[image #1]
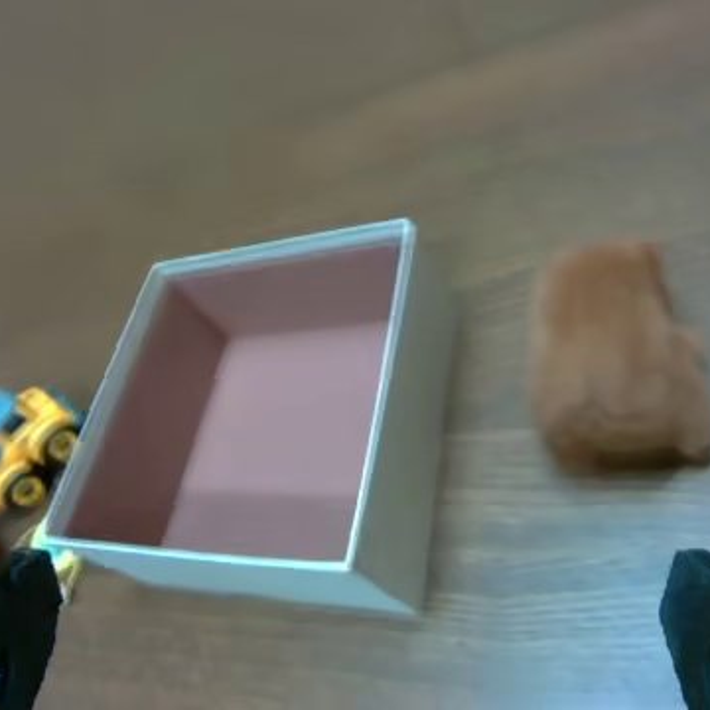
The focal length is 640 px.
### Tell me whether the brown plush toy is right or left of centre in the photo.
right

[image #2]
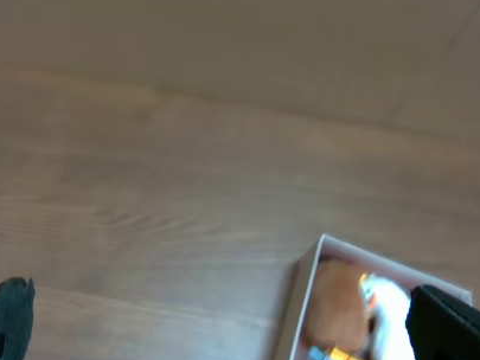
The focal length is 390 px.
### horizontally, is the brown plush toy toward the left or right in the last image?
right

